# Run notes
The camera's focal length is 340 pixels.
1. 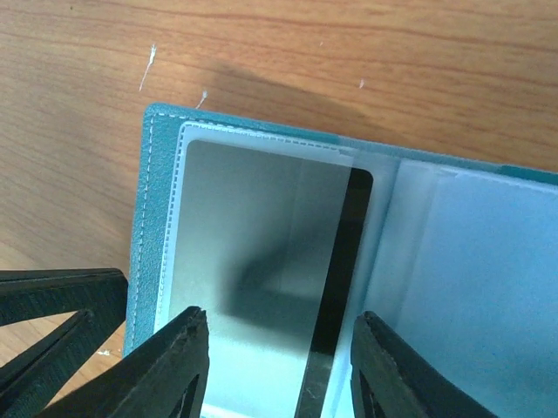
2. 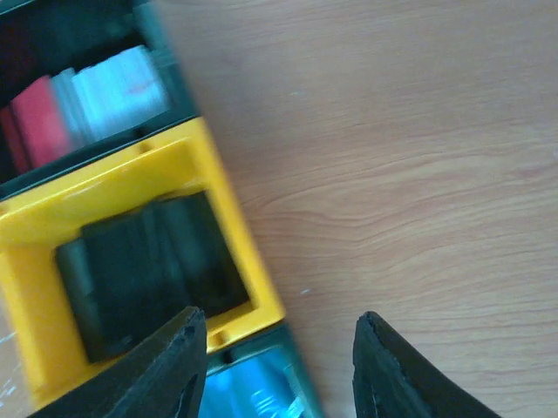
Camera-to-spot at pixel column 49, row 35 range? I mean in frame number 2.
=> 233 millimetres.
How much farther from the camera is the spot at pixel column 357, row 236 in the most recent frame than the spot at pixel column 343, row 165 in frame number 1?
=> 167 millimetres.
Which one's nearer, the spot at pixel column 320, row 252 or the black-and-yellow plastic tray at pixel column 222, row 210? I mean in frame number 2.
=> The black-and-yellow plastic tray at pixel column 222, row 210.
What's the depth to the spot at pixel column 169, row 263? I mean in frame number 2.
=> 243 millimetres.
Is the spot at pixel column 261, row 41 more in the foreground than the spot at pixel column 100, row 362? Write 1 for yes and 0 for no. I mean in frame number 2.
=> 0
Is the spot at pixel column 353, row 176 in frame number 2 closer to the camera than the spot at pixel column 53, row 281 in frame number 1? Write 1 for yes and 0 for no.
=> 0
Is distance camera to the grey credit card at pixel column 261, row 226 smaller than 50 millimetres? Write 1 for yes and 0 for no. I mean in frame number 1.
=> 0
